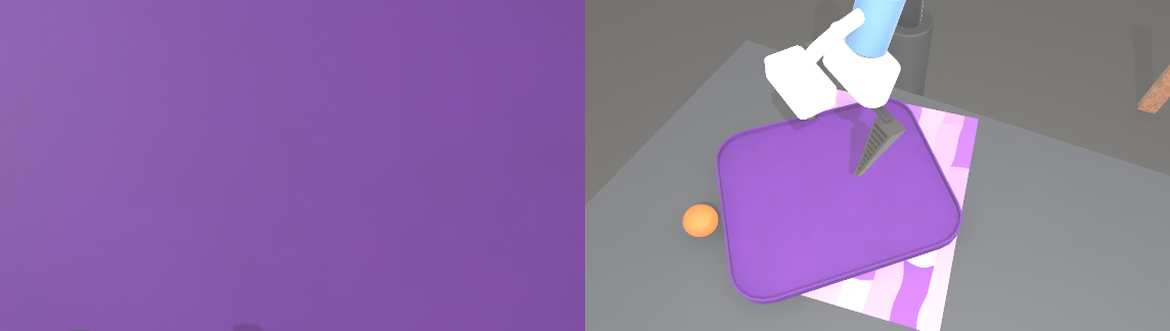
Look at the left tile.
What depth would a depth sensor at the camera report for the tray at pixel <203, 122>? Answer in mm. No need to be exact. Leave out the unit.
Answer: 181
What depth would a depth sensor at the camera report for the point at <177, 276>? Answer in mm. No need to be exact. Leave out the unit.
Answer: 180
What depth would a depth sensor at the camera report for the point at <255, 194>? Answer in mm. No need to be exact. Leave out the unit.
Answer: 181
